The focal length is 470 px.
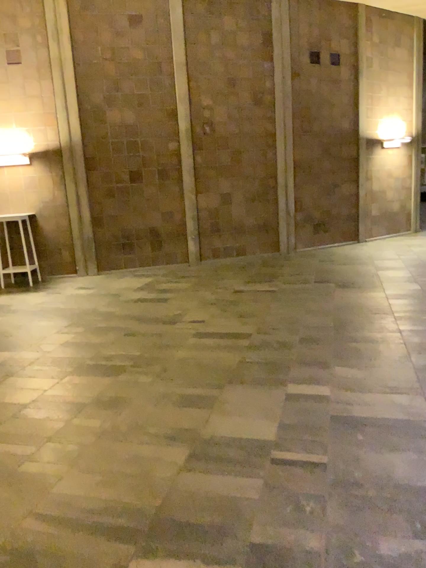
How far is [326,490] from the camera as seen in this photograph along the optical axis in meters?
2.26

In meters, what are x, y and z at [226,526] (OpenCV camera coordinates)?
(0.06, 1.09, 2.08)

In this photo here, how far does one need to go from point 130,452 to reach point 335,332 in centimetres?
251

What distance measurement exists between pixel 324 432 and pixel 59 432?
1623mm

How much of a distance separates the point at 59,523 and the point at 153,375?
173 centimetres

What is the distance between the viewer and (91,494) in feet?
7.64

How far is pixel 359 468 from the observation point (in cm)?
242

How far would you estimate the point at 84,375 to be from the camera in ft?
12.8

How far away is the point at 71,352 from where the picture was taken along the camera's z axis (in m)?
4.47

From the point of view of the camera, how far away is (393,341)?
4.19 metres

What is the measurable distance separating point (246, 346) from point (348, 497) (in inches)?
88.4

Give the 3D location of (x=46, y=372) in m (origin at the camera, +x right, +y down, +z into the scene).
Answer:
(-1.40, 0.81, 4.00)

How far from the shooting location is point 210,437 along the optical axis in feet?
9.19

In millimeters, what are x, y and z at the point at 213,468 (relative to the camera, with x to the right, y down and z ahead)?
(5, 1005, 2494)

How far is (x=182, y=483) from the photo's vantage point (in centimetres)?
238

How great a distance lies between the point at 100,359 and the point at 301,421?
6.77 feet

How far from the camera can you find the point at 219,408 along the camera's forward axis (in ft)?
10.4
